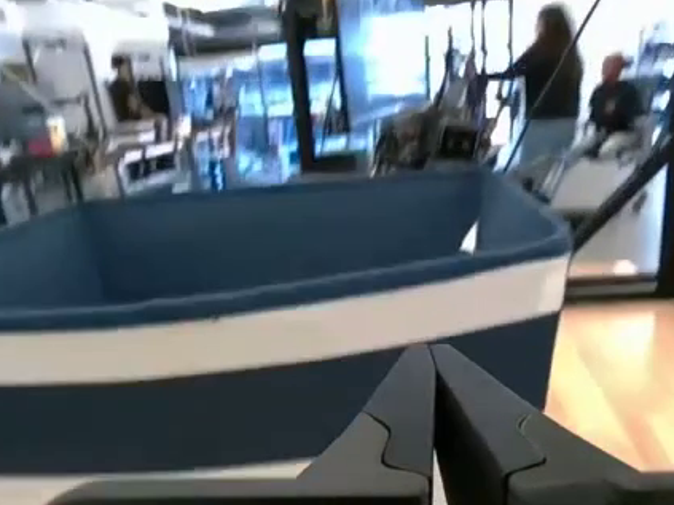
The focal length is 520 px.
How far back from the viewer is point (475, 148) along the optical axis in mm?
592

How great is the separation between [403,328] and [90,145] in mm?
4132

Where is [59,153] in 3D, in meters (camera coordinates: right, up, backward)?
(-1.863, 0.664, -3.644)

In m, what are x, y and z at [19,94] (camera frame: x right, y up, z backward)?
(-2.052, 1.023, -3.535)

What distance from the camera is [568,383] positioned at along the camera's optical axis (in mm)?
553

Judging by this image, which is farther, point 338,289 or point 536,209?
point 536,209

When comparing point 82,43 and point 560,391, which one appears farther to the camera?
point 82,43

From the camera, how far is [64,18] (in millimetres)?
3942

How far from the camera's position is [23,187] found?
11.607 ft

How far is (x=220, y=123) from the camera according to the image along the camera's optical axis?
14.201 ft

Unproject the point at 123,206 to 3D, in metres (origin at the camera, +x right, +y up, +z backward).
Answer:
(-0.193, 0.042, -0.486)

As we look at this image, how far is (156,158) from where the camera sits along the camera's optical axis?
13.984 feet

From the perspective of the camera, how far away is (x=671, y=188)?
26.58 inches

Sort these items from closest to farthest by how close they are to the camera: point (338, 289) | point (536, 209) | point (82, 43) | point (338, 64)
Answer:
point (338, 289) → point (536, 209) → point (338, 64) → point (82, 43)

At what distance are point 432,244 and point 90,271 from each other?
313 mm

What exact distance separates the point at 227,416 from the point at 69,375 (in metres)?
0.073

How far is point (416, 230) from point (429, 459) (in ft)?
1.356

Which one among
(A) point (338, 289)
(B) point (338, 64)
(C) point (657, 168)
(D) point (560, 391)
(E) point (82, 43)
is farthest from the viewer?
(E) point (82, 43)

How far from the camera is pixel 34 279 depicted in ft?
1.373

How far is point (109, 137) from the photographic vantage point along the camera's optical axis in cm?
401.5

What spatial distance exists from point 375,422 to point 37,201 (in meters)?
4.078

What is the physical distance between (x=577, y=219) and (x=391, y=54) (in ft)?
1.995

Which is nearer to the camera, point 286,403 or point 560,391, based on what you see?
point 286,403
